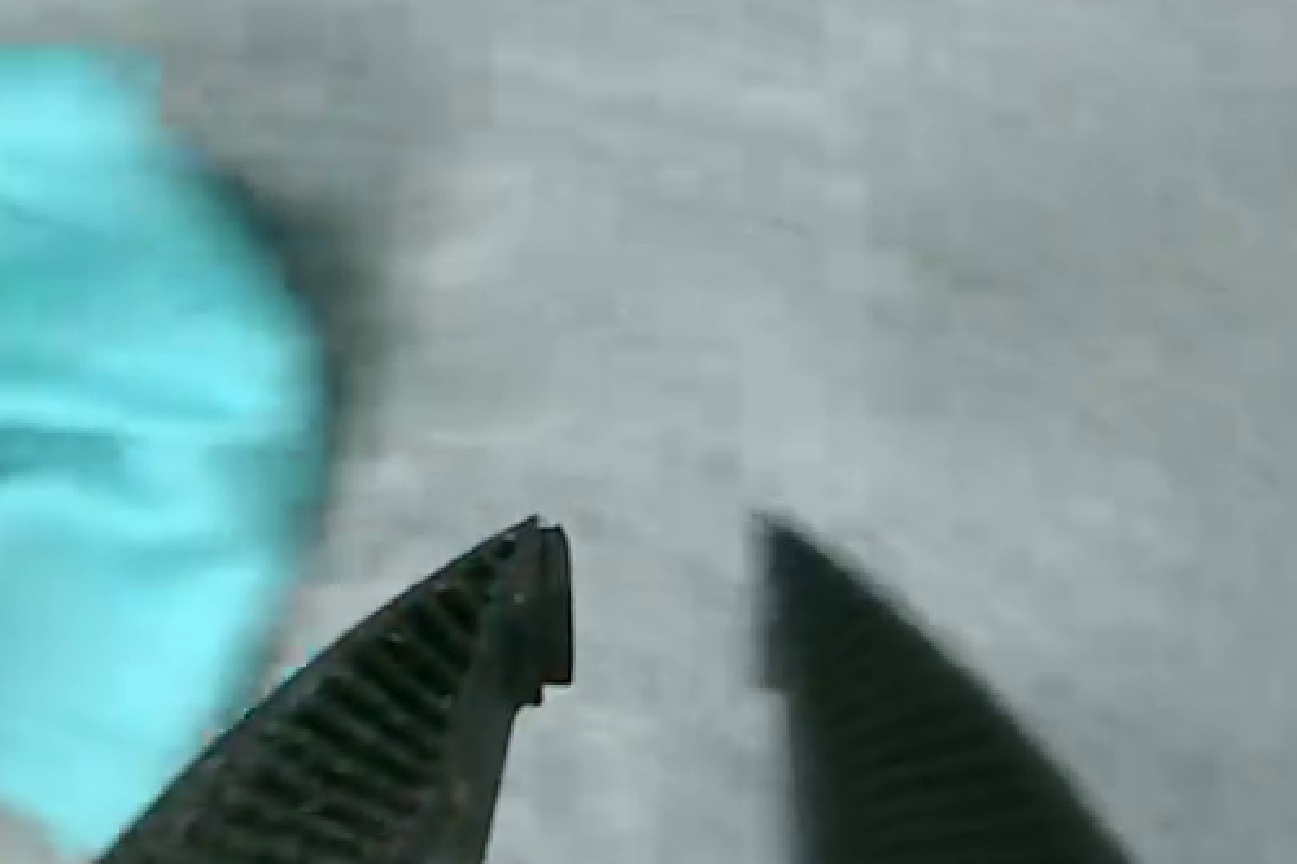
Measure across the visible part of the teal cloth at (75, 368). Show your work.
Real size ~ 13.7 cm
Endpoints: (75, 53), (75, 849)
Size in pixels = 849 - 53 = 796 px
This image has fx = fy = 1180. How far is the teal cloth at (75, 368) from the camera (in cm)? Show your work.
Distance from the camera = focal length * real size / size in pixels = 1180 * 13.7 / 796 = 20.3 cm
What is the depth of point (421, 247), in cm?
19.0
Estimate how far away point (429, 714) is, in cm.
10.1
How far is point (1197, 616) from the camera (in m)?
0.208
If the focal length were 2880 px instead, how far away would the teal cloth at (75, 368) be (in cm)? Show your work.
Distance from the camera = focal length * real size / size in pixels = 2880 * 13.7 / 796 = 49.6 cm
